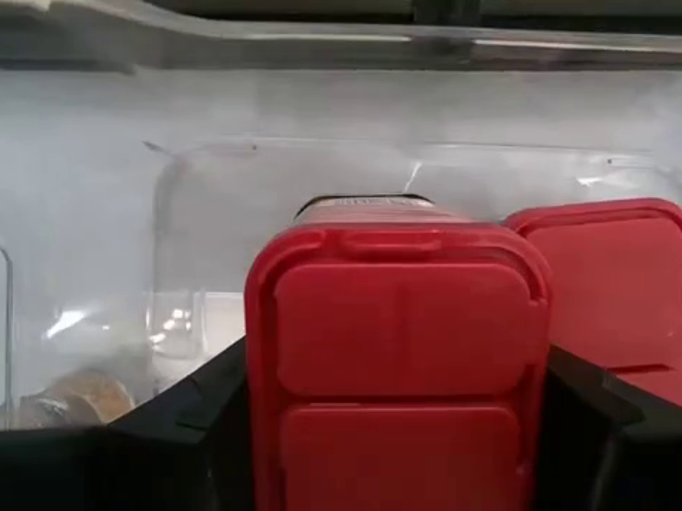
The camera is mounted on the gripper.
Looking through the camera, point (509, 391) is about 7 cm away.
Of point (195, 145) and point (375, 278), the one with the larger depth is point (195, 145).
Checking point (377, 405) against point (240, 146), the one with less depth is point (377, 405).
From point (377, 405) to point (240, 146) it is 15 cm.
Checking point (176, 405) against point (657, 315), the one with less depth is point (176, 405).
